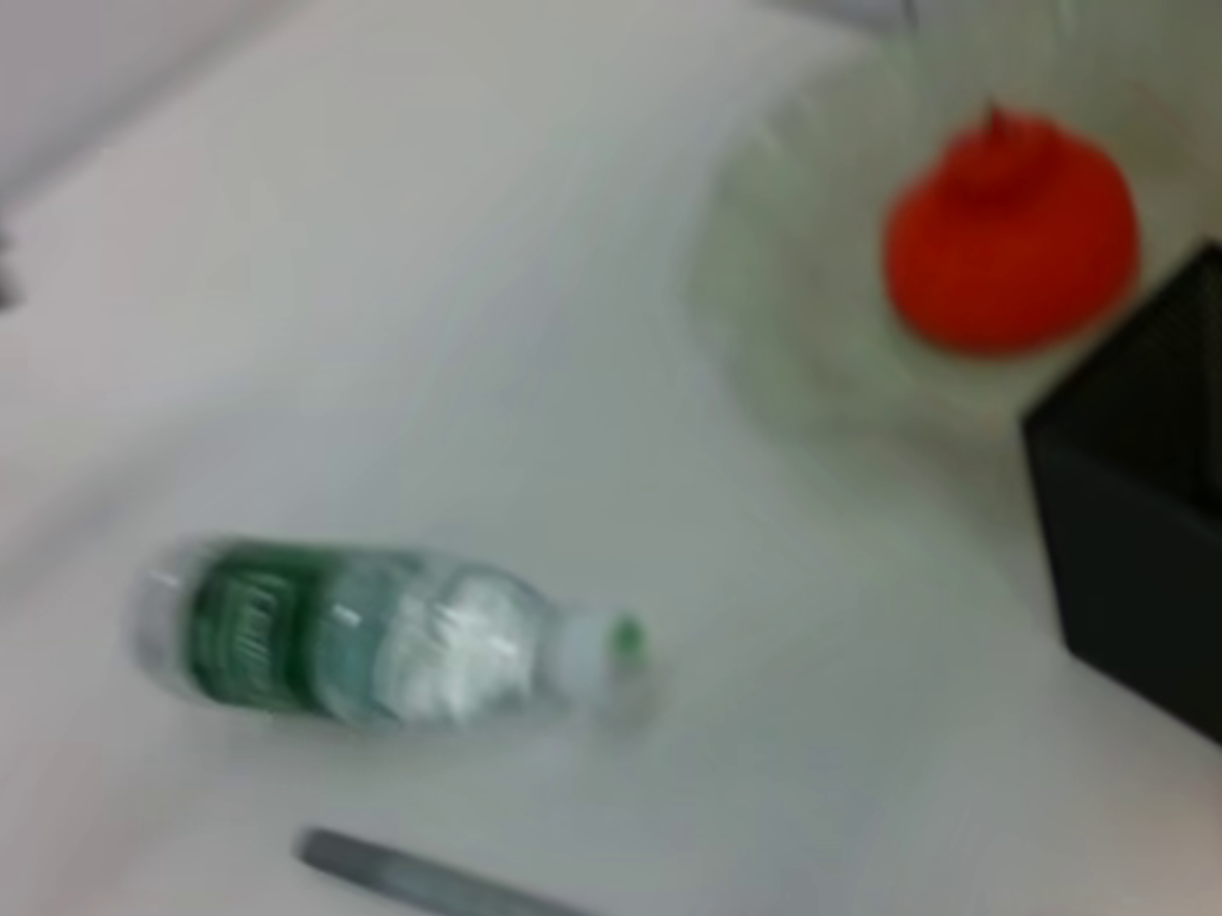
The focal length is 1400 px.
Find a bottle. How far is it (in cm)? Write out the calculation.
Location: (374, 641)
Edge pixels: (132, 623), (646, 655)
Size in pixels = √((646 − 132)² + (655 − 623)²) = 515 px
Real size ≈ 17.2 cm
Distance from the camera = focal length × real size / size in pixels = 1400 × 17.2 / 515 = 46.8 cm
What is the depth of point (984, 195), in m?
0.46
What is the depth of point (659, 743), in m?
0.44
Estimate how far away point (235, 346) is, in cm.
62.4
